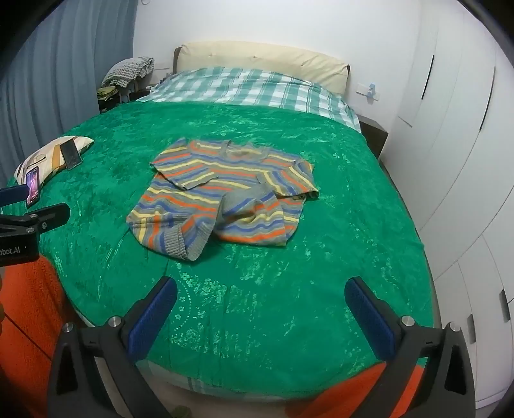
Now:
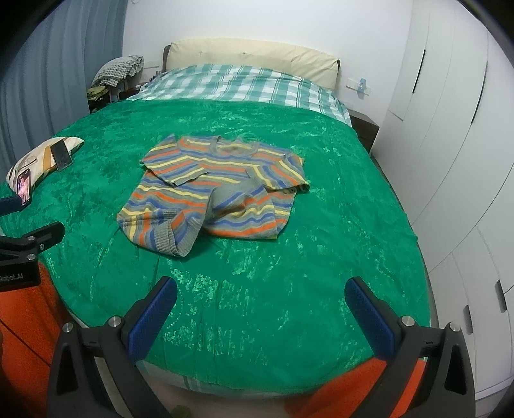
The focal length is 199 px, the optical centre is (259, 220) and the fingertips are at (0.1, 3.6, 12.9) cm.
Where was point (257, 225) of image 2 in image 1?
[266, 231]
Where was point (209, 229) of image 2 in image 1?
[219, 234]
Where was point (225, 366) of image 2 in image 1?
[229, 368]
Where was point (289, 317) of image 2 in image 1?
[296, 322]
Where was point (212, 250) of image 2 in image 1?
[221, 255]
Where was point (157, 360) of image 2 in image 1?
[162, 361]
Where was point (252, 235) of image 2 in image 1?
[261, 241]
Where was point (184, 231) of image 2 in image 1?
[194, 236]
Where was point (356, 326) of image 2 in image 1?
[360, 333]
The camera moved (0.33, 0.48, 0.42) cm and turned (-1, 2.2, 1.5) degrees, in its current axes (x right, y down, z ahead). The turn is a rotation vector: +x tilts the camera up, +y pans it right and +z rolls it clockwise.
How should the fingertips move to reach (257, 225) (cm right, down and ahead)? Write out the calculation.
Same point in image 1: (266, 231)
Lens distortion: small
With the camera's turn undone = (266, 231) rotated by (1, -2.2, -1.5) degrees = (259, 227)
Parallax in x = 259 - 257 = 2 px, too small to triangulate
Estimated depth ~ 36.3 cm
Right of the camera = (x - centre x) * depth / focal length = (257 - 259) * 36.3 / 199 = -0.4 cm
Down from the camera = (y - centre y) * depth / focal length = (225 - 220) * 36.3 / 199 = 0.9 cm
From the fingertips = (right, down, depth) - fingertips = (-0.4, 0.9, 36.3) - (0.1, 3.6, 12.9) = (-0.5, -2.7, 23.4) cm
Between the fingers? no
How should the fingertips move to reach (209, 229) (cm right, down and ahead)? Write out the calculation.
Same point in image 1: (219, 234)
Lens distortion: small
With the camera's turn undone = (219, 234) rotated by (1, -2.2, -1.5) degrees = (211, 232)
Parallax in y = 232 - 229 = 3 px, too small to triangulate
Estimated depth ~ 34.2 cm
Right of the camera ~ -8.8 cm
Down from the camera ~ 1.5 cm
From the fingertips = (right, down, depth) - fingertips = (-8.8, 1.5, 34.2) - (0.1, 3.6, 12.9) = (-8.9, -2.1, 21.3) cm
Between the fingers? no
